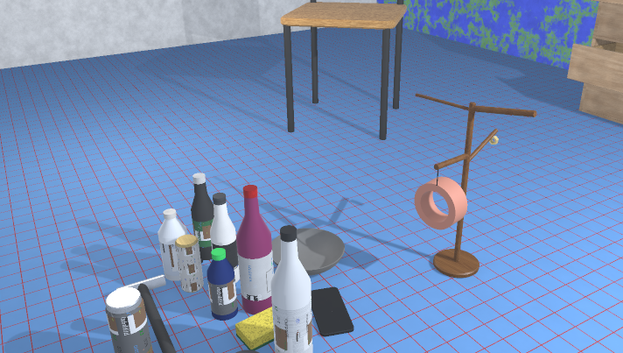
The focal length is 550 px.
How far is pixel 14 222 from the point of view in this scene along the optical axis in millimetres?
1650

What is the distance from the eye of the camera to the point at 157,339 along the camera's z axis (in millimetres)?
1168

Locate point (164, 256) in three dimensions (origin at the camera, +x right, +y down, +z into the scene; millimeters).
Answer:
(-355, 193, 1348)

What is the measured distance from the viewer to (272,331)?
1161 mm

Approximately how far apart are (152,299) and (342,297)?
43.8cm

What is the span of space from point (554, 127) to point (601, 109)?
0.257 meters

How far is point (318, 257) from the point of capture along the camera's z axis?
1440mm

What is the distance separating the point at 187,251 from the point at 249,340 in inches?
10.47

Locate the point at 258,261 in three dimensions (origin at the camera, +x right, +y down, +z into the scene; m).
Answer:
(-0.113, 0.182, 1.189)

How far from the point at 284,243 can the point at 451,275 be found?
1.775 feet

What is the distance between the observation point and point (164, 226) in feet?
4.348

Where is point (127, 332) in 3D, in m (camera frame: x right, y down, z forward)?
(-0.353, 0.298, 1.071)

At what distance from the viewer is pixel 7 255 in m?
1.494

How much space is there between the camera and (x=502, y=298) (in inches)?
50.41

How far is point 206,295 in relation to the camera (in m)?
1.318

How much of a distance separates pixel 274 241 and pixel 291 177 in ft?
1.555

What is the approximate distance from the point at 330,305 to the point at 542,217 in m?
0.737

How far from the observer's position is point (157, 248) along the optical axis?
1.507 metres
